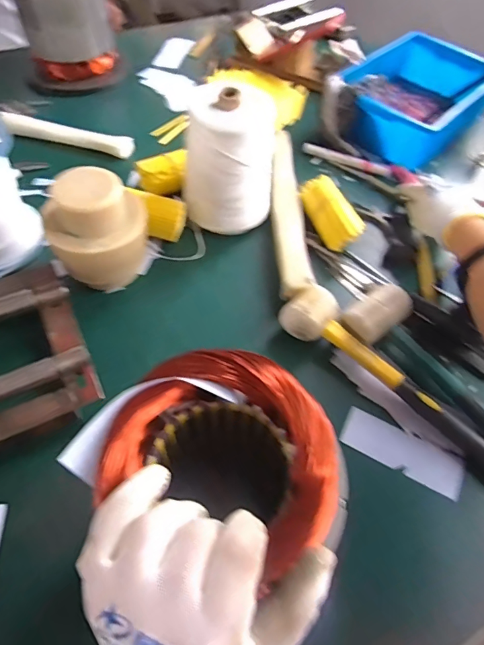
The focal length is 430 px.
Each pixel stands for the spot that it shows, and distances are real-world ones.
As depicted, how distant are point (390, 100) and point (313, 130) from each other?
22.5 cm

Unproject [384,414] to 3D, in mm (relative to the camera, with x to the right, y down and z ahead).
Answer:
(155, 100, 463)

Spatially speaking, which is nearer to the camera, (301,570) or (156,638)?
(156,638)

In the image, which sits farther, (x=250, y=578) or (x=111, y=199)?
(x=111, y=199)

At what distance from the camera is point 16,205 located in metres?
0.548

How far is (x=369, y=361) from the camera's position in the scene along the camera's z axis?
0.473 metres

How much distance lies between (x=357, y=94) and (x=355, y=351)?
45.1 cm

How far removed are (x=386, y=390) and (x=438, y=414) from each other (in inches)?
2.20

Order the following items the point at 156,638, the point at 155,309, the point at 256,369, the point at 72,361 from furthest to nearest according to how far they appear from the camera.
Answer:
the point at 155,309 → the point at 72,361 → the point at 256,369 → the point at 156,638

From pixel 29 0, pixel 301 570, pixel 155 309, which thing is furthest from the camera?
pixel 29 0

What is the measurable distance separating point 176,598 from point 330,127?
70.8 centimetres

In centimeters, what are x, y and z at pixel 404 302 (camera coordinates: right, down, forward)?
(18.7, -2.3, 49.2)

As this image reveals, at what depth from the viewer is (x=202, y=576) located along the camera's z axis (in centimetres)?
19.0

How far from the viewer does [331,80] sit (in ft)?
2.306

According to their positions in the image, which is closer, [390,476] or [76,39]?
[390,476]

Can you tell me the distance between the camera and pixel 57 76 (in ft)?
2.705

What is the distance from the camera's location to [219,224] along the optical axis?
1.900ft

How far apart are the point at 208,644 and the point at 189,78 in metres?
0.910

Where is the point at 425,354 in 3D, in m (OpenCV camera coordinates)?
(0.206, 0.036, 0.479)

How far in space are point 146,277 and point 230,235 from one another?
0.437 ft

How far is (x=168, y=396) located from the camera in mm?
272

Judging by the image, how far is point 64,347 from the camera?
0.453m

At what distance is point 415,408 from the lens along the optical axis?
0.455 meters
